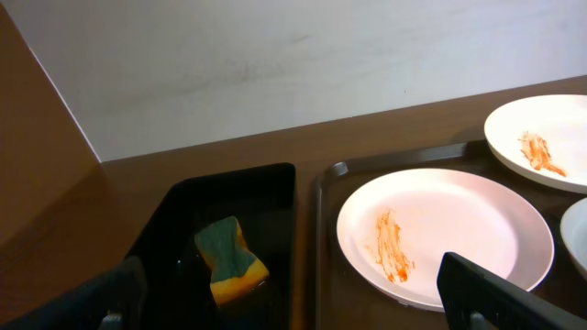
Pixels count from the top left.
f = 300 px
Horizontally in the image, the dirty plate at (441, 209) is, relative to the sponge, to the right.
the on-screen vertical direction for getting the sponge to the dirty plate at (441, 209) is up
